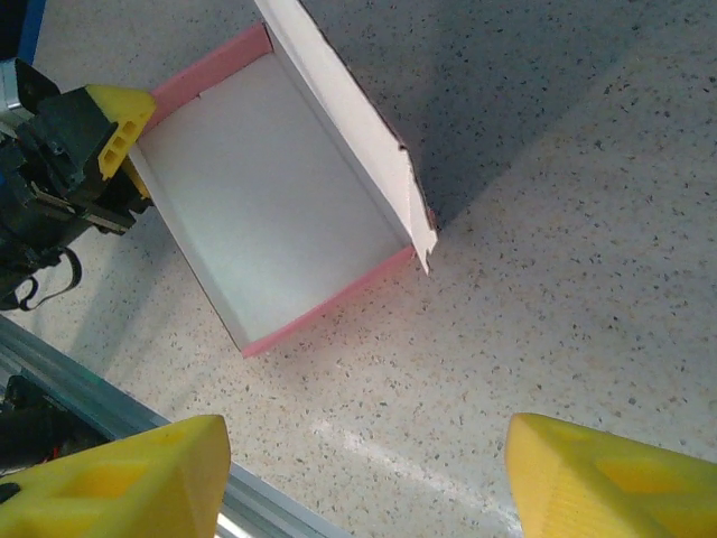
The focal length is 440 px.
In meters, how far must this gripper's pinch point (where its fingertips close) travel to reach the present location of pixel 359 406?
0.226

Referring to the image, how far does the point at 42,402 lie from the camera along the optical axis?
0.494 meters

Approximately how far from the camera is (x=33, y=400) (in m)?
0.499

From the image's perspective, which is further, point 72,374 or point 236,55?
point 72,374

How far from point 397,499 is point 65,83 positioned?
615mm

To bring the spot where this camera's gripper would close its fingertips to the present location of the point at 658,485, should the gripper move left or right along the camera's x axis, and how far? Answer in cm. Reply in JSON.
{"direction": "right", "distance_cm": 4.6}

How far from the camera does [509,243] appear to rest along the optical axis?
0.888 ft

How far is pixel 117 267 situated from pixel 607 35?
18.66 inches

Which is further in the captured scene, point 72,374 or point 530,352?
point 72,374

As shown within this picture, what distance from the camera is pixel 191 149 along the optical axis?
1.057ft

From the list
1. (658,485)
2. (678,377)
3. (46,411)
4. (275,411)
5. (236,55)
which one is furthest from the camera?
(46,411)

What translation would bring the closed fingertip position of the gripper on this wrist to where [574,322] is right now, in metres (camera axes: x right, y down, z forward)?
(0.121, -0.007, 0.157)

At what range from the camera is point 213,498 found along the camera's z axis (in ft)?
0.281

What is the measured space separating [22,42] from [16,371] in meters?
0.462

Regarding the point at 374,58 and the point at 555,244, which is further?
the point at 374,58

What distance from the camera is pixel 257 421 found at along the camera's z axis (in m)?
0.355

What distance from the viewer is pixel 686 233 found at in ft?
0.746

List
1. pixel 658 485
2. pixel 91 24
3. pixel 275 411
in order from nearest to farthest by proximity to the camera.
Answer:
pixel 658 485
pixel 275 411
pixel 91 24

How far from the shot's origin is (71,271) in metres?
0.502

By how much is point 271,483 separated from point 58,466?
30.7cm

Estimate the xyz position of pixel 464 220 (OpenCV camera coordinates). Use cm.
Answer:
(6.8, -3.5, 28.5)

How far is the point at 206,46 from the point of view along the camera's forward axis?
424 mm

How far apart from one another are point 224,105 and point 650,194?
28.7cm

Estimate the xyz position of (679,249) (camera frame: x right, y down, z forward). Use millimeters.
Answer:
(168, -13, 228)

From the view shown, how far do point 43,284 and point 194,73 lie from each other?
382 millimetres

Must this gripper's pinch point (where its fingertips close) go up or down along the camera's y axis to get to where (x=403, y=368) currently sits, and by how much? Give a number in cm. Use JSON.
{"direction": "down", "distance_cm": 2.9}

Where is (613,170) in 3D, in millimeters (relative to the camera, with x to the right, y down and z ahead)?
(143, -58, 246)
